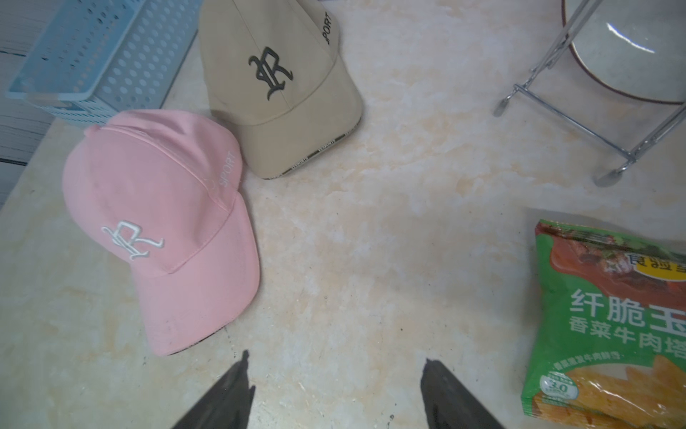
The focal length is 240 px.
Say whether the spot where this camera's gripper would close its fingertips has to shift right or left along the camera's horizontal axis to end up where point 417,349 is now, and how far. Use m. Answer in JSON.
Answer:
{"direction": "right", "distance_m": 0.071}

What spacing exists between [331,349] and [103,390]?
0.281 metres

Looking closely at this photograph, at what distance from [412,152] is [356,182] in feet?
0.228

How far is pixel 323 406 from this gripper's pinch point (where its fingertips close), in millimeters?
163

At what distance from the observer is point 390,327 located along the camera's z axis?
0.739 ft

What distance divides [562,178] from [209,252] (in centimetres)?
36.4

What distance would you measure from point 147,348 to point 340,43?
441mm

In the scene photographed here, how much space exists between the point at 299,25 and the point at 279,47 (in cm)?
3.4

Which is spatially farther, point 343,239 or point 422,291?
point 343,239

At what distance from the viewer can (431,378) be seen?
8.5 centimetres

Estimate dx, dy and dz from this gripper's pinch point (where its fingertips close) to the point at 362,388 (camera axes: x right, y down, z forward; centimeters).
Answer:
(2.2, 8.4, 12.2)

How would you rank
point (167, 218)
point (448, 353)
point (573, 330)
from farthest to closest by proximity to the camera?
point (167, 218) > point (448, 353) > point (573, 330)

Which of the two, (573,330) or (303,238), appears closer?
(573,330)

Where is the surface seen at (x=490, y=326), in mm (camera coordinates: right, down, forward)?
(131, 79, 206)

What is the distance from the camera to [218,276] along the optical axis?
0.262 m

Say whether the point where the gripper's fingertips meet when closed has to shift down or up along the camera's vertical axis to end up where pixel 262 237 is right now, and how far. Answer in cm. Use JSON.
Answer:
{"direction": "up", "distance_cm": 4.1}

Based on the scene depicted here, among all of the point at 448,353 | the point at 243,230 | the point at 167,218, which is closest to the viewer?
the point at 448,353

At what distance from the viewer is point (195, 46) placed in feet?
1.344

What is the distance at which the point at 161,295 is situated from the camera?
0.271 m

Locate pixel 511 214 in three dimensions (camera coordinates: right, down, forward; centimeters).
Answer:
(16.4, -1.2, 22.7)

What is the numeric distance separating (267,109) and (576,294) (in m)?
0.330

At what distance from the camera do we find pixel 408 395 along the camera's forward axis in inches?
8.15

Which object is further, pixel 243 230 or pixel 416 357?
pixel 243 230

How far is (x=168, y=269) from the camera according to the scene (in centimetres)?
26.1

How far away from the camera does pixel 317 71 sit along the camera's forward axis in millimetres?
281

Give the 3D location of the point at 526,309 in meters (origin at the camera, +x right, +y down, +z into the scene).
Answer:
(0.161, 0.064, 0.204)

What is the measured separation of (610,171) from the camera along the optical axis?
0.217 metres
